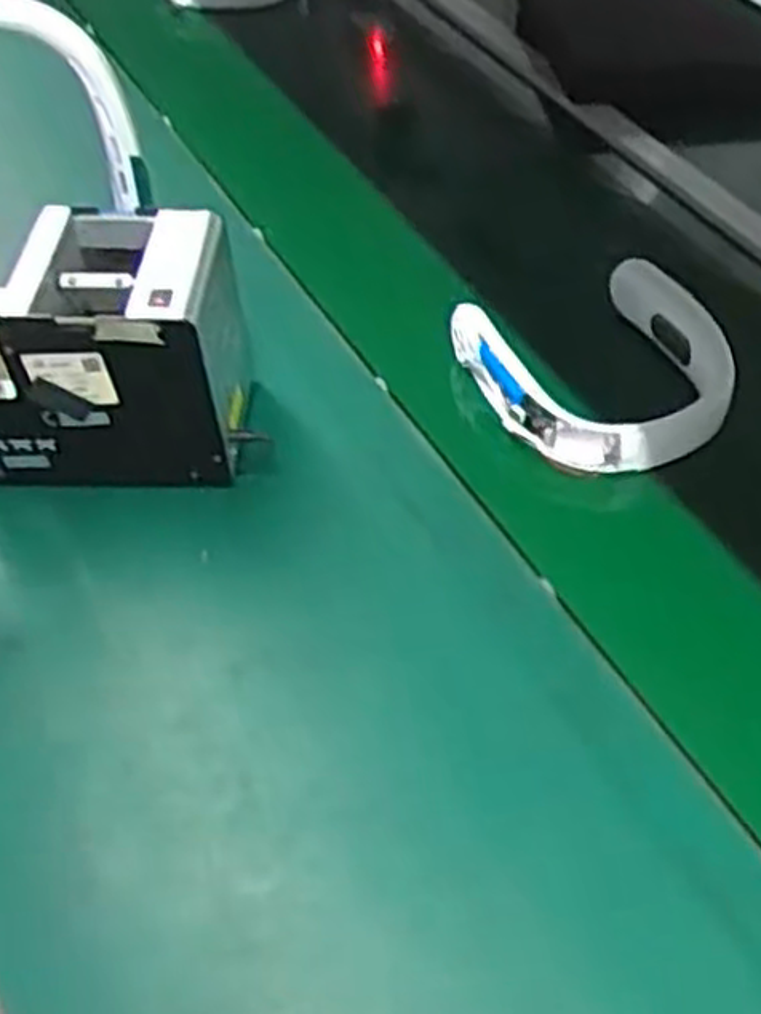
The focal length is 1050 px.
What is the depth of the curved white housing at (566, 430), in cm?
83.1
